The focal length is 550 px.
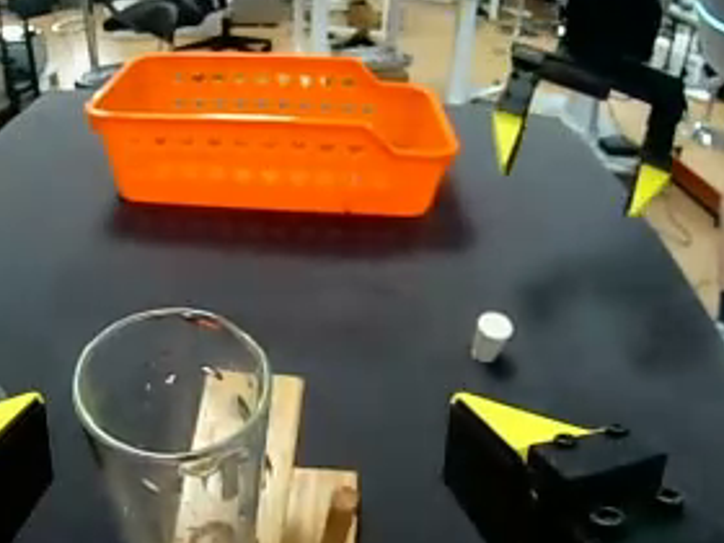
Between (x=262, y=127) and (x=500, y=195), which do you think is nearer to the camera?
(x=262, y=127)

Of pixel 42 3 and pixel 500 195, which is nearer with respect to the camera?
pixel 500 195

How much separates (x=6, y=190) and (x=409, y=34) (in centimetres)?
368.7

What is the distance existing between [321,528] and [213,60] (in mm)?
428

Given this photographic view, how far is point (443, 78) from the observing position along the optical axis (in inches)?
118.31

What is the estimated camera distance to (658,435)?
0.30 m

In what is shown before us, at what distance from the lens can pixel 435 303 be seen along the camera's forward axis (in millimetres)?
380

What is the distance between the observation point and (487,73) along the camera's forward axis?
3.17 meters

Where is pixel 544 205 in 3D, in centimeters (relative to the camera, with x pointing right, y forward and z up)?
(17.4, 49.9, 5.7)

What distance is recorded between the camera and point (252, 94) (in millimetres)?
508

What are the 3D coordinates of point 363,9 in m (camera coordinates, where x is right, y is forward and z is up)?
(0.063, 3.278, 1.681)

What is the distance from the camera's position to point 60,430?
261 millimetres

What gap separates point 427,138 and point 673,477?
356mm

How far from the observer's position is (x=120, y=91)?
1.416ft

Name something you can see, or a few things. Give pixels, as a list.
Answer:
- test tube [171, 502]

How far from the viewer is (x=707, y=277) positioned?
1743 mm

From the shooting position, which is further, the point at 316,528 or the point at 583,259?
the point at 583,259

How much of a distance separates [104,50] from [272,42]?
3.497ft
